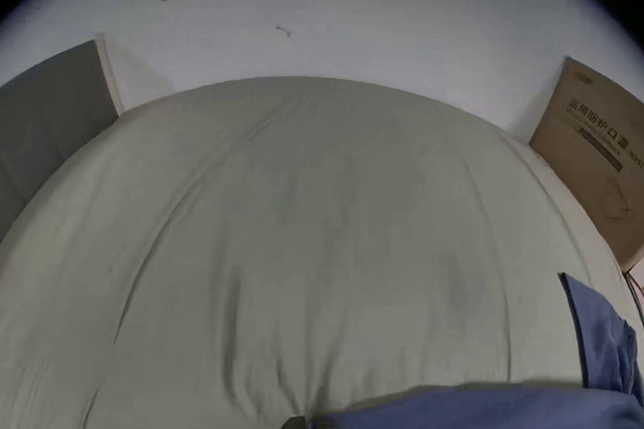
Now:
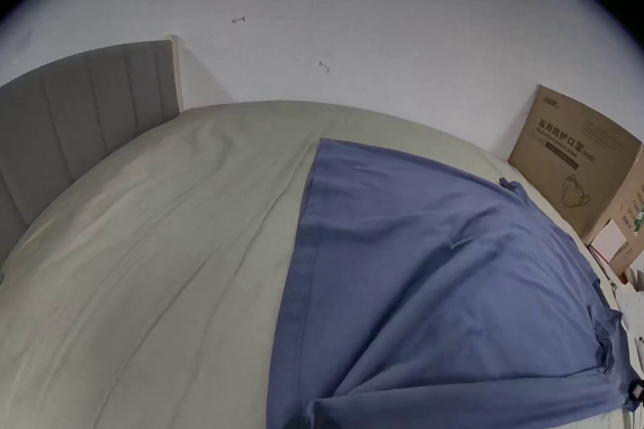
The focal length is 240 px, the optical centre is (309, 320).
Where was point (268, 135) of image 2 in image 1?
[142, 170]
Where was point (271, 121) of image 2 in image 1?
[174, 129]
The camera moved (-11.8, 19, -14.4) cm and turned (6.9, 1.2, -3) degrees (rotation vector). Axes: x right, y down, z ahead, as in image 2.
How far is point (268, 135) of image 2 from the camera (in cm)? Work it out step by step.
In image 1: (142, 170)
Lens distortion: too large to triangulate
Estimated depth: about 36.7 cm
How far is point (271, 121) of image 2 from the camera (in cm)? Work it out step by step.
In image 1: (174, 129)
Lens distortion: too large to triangulate
Estimated depth: about 44.1 cm
